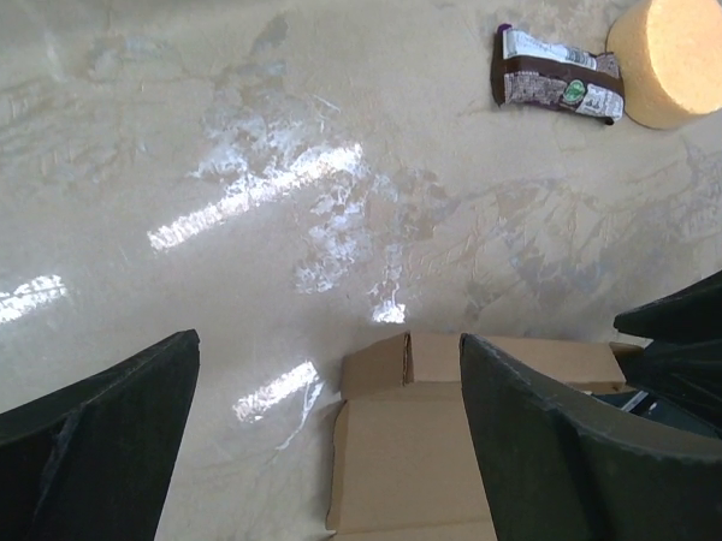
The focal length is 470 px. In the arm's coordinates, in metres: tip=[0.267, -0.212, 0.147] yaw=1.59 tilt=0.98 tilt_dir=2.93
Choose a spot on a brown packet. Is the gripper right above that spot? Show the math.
Brown packet: pixel (552, 76)
Going straight down, the gripper lands at: (261, 327)
Error right in the image ≈ 0.201 m
Error up in the image ≈ 0.179 m
Image right, in the arm's axes = (cos(yaw), sin(yaw)) = (cos(1.59), sin(1.59)) = (-0.019, 1.000)
Image up, in the arm's axes = (-sin(yaw), cos(yaw)) = (-1.000, -0.019)
Move = error right × image right + error up × image up = 0.201 × (-0.019, 1.000) + 0.179 × (-1.000, -0.019) = (-0.183, 0.198) m
Target = tip + move = (0.267, -0.212) + (-0.183, 0.198) = (0.084, -0.014) m
Length of the move = √((-0.183)² + 0.198²) = 0.270 m
Lined up (within 0.02 m)? 0.270 ≥ 0.02, so no
